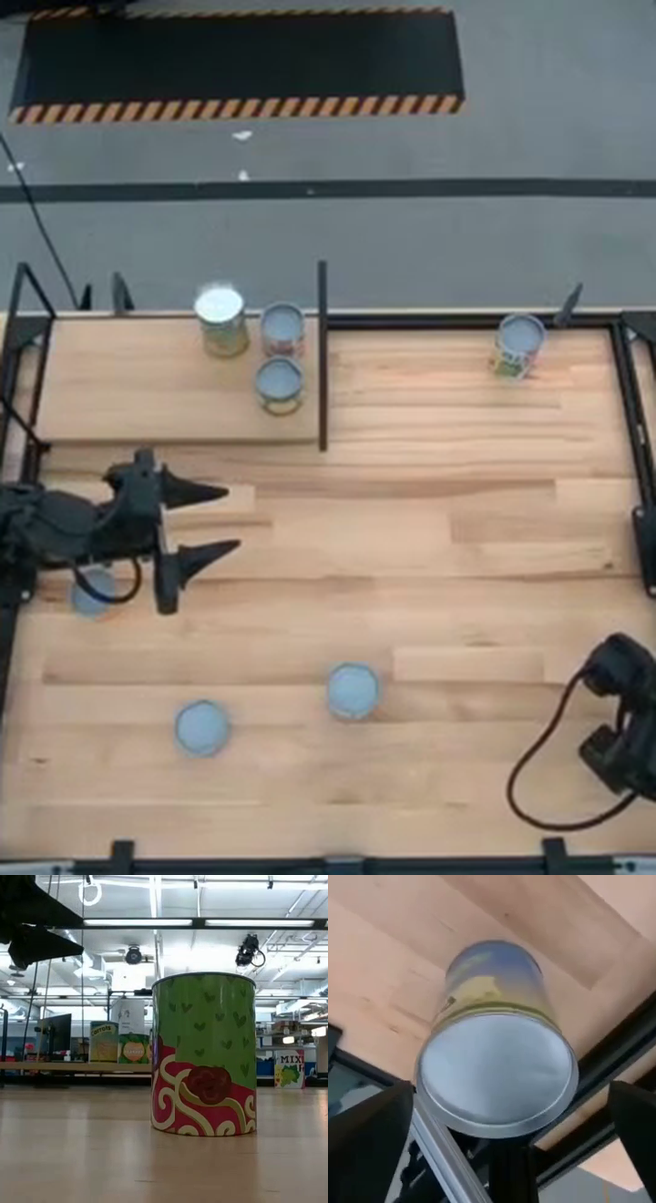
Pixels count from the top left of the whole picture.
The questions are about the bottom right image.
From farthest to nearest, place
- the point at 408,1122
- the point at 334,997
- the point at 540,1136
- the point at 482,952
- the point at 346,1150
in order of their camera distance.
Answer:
1. the point at 540,1136
2. the point at 334,997
3. the point at 482,952
4. the point at 408,1122
5. the point at 346,1150

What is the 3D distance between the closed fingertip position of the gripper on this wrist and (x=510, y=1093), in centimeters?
0.8

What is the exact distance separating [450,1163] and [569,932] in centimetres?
19.2

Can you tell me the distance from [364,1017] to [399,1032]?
27 millimetres

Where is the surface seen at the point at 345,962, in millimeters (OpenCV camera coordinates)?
(-95, -49, 190)

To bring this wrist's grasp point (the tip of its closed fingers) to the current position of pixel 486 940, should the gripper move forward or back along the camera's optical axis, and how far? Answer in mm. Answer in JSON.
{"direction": "forward", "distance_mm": 74}

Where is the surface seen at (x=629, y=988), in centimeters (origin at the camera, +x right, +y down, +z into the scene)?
(9.3, -3.4, 20.0)

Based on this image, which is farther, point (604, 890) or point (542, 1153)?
point (542, 1153)

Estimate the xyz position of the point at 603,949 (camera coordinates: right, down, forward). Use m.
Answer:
(0.070, -0.056, 0.186)

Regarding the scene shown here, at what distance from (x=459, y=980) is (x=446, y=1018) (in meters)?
0.040

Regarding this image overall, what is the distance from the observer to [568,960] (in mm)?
190

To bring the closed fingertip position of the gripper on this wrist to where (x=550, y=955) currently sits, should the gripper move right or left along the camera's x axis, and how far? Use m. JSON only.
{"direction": "right", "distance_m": 0.028}

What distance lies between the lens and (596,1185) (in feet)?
1.043

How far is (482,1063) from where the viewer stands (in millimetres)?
109

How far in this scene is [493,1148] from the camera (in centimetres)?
26.8

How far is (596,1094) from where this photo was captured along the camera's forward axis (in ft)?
0.740

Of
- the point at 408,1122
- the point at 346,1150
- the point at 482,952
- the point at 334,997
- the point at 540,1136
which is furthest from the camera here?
the point at 540,1136

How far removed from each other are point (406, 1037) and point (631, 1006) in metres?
0.164

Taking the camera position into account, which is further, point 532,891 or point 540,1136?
point 540,1136

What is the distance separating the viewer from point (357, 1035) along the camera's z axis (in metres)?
0.220

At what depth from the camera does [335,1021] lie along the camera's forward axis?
0.700ft

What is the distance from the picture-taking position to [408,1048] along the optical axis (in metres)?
0.227

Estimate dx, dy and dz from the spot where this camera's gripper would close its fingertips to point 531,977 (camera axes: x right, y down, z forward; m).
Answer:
(0.011, -0.050, 0.038)

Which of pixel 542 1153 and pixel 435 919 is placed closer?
pixel 435 919

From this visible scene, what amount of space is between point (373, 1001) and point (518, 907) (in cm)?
11.5

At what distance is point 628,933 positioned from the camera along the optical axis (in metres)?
0.181

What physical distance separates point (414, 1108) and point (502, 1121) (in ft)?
0.494
